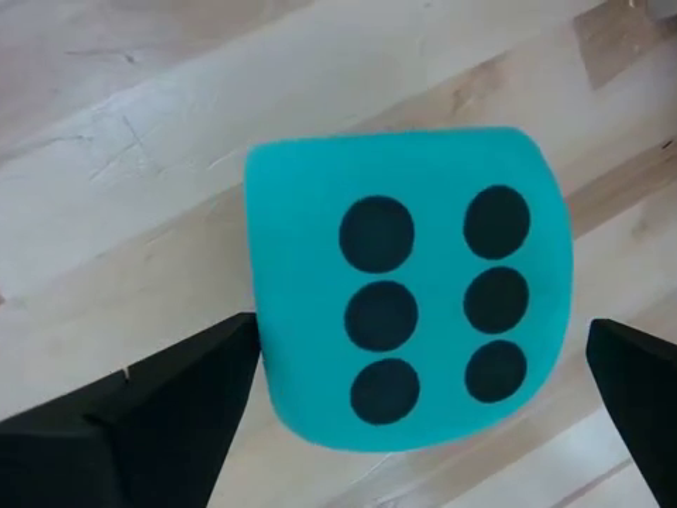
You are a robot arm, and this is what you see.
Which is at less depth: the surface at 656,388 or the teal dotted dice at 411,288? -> The surface at 656,388
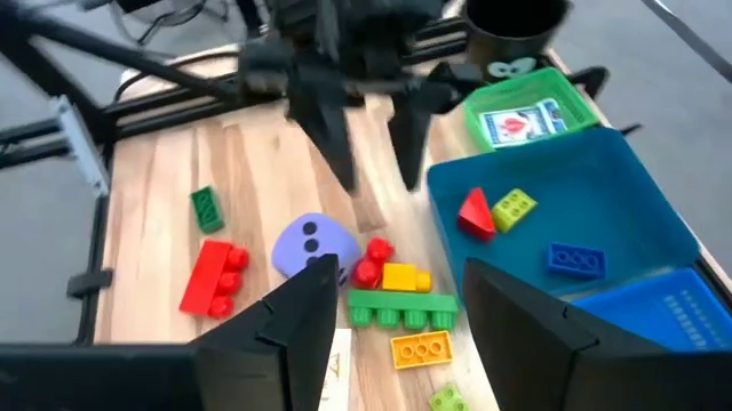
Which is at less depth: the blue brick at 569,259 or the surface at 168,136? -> The blue brick at 569,259
